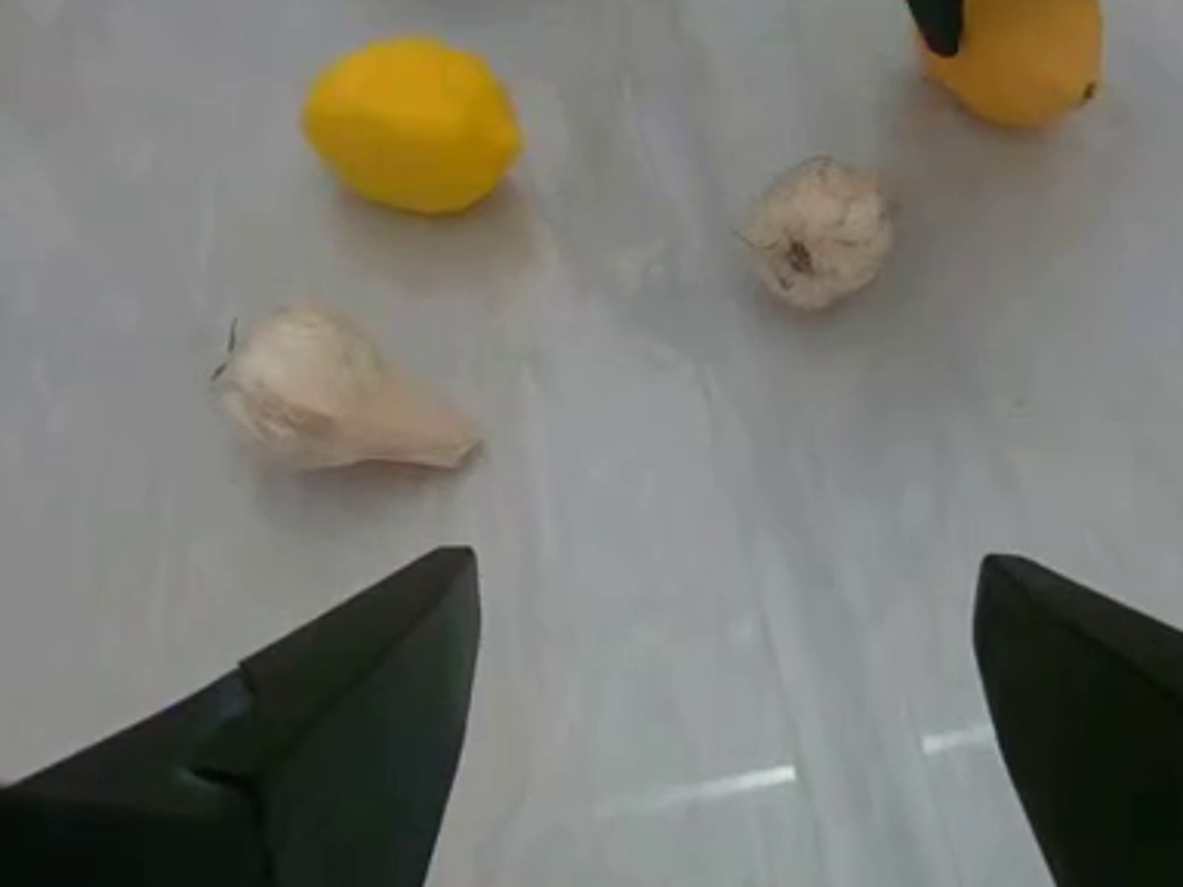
**Question:** Using column numbers that increase to the right, is the column of the lemon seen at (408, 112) the smaller number compared with the garlic bulb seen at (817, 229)?
**Answer:** yes

**Question:** Sorting the image centre and the lemon by x ascending, which comes first, the object or the centre?
**Answer:** the object

**Question:** If one sentence says the garlic bulb is not left of centre and another says the garlic bulb is not right of centre, which sentence is correct, the second or the first?
**Answer:** the first

